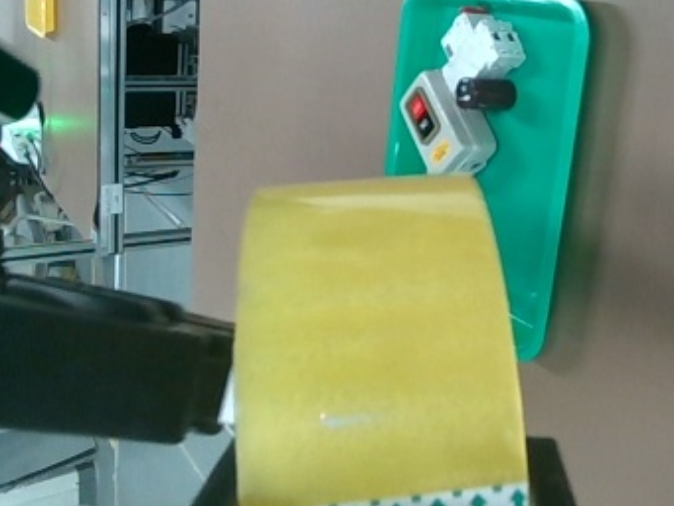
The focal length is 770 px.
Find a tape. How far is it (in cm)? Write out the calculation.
Position in the image: (378, 402)
Edge pixels: (237, 433), (519, 417)
Span in pixels = sqrt((519 - 237)^2 + (433 - 417)^2) = 282 px
Real span: about 4.7 cm
Depth = focal length * real span / span in pixels = 770 * 4.7 / 282 = 12.8 cm
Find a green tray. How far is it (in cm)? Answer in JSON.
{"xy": [522, 180], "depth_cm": 71.9}
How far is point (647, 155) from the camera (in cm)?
61.2
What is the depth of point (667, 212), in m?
0.60
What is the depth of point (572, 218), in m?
0.68
